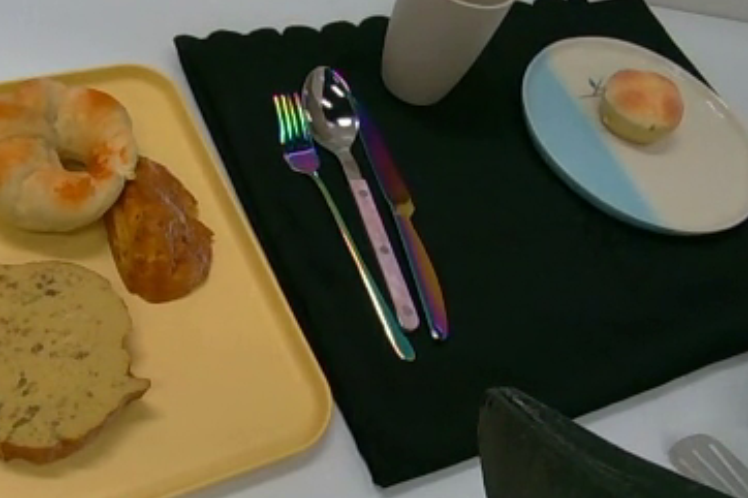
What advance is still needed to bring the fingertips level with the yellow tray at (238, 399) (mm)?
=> 170mm
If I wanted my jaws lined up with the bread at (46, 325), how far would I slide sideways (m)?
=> 0.110m to the left
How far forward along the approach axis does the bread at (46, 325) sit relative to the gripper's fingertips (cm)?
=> 18.6cm
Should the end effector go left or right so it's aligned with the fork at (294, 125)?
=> right
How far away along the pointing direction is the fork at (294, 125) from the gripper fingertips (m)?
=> 0.378m
